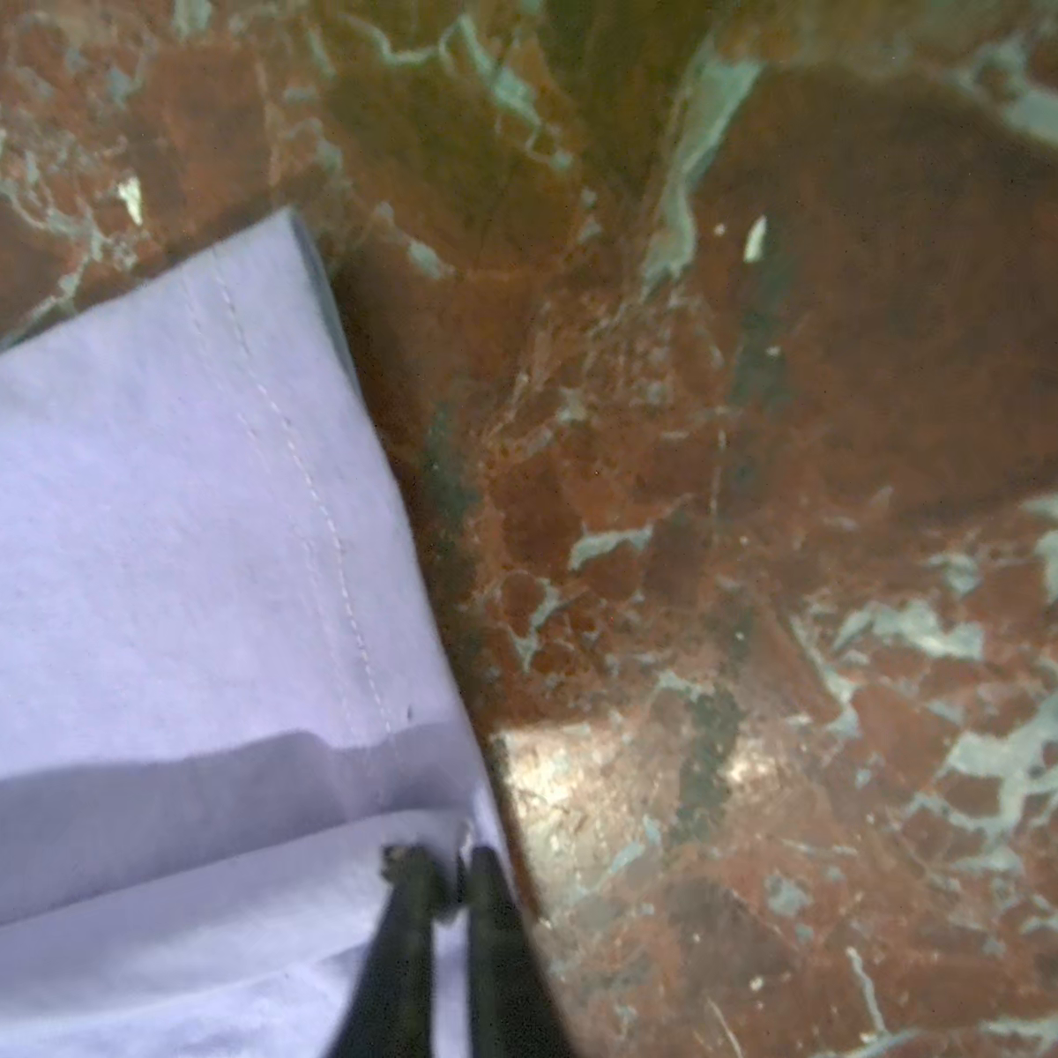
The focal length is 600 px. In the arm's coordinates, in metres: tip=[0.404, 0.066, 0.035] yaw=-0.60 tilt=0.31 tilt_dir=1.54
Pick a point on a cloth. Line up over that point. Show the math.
Cloth: pixel (45, 718)
Spot straight below the gripper: (453, 797)
Offset right in the picture ≈ -0.081 m
Offset up in the picture ≈ 0.011 m
Picture right, in the arm's axes = (cos(yaw), sin(yaw)) = (cos(-0.60), sin(-0.60)) = (0.825, -0.565)
Picture up, in the arm's axes = (-sin(yaw), cos(yaw)) = (0.565, 0.825)
Move = offset right × picture right + offset up × picture up = -0.081 × (0.825, -0.565) + 0.011 × (0.565, 0.825) = (-0.061, 0.055) m
Target = tip + move = (0.404, 0.066) + (-0.061, 0.055) = (0.343, 0.121) m
Length of the move = √((-0.061)² + 0.055²) = 0.082 m
Lined up before moving (within 0.02 m)? 0.082 ≥ 0.02, so no
